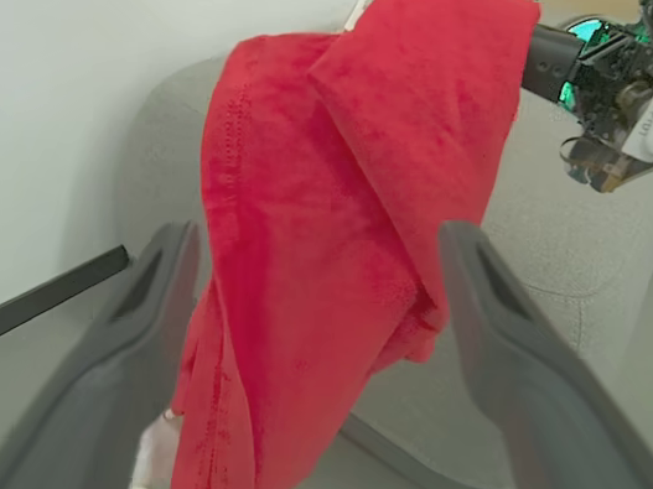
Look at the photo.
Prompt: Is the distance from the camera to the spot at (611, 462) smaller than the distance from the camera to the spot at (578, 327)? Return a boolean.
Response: true

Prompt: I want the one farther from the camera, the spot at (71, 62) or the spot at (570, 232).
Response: spot at (71, 62)

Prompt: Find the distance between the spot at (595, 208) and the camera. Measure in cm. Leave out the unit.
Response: 55.1

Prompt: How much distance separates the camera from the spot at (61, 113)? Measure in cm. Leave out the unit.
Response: 62.9

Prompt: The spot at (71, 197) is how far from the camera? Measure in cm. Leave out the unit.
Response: 70.9

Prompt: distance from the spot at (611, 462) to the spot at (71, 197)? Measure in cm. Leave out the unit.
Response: 72.6

